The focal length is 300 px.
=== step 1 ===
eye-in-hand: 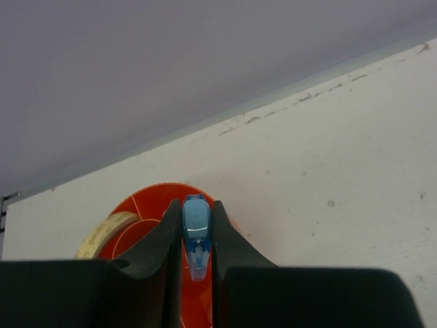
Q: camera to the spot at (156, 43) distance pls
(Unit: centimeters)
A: 32.3
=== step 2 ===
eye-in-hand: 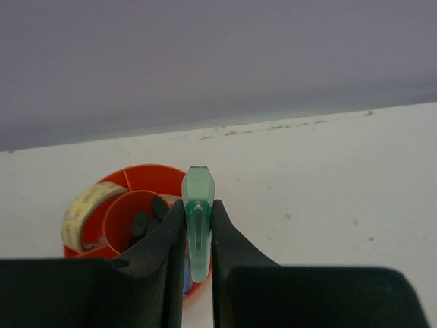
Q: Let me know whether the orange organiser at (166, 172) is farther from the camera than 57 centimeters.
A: no
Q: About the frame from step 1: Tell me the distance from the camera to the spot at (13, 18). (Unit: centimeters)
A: 26.2
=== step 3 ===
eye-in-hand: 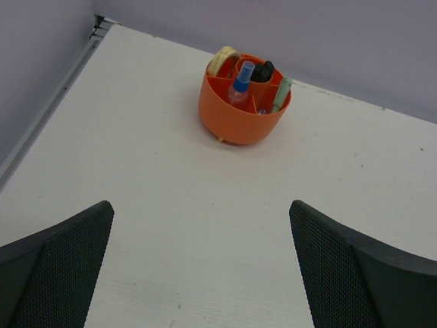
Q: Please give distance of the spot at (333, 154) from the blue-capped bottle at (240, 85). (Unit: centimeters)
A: 26.4
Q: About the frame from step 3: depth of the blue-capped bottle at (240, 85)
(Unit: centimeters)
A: 42.5
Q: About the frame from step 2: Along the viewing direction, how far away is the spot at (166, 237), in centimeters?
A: 9.8
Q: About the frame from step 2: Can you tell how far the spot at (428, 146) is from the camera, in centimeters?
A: 45.3
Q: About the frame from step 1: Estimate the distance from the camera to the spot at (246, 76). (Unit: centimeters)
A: 40.1
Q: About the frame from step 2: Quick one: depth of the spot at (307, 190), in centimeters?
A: 40.8
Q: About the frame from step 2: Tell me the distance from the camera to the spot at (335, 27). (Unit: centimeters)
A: 37.9
